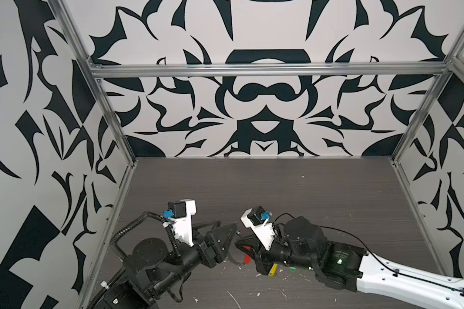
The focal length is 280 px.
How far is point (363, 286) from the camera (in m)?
0.51
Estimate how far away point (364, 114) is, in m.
1.12
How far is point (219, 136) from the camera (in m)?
1.19
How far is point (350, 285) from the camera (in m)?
0.52
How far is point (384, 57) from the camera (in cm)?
94.1
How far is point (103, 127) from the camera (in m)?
1.07
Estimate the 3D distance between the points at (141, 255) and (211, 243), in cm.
14.9
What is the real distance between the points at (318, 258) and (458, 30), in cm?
88.8
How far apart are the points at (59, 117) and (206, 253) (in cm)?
64.5
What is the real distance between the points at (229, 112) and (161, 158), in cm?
39.2
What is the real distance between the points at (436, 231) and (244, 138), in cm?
81.4
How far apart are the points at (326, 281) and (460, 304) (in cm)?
20.4
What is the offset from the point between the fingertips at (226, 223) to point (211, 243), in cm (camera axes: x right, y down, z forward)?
-2.4, 3.3, -6.3
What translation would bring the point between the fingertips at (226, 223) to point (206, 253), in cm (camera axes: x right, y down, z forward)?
-3.1, 4.9, -8.9
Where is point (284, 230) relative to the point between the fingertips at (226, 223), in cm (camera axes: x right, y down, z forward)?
12.0, 0.1, -10.3
